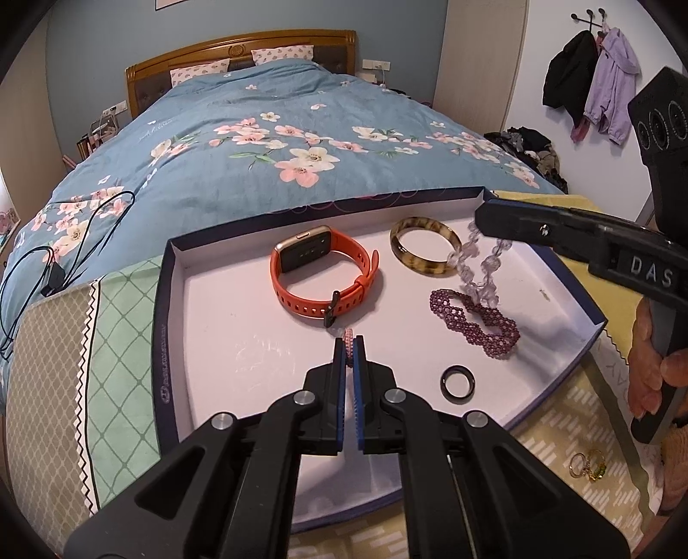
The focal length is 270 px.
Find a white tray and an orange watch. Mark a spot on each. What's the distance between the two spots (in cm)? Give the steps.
White tray: at (235, 352), depth ≈ 14.3 cm
Orange watch: at (309, 245), depth ≈ 18.0 cm
Gap across the image ≈ 7.8 cm
Depth gap = 18.0 - 14.3 = 3.7 cm
Distance = √(gap across the image² + depth gap²) = √(7.8² + 3.7²) = 8.6 cm
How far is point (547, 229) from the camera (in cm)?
9.5
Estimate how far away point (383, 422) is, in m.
0.072
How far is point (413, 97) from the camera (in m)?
2.047
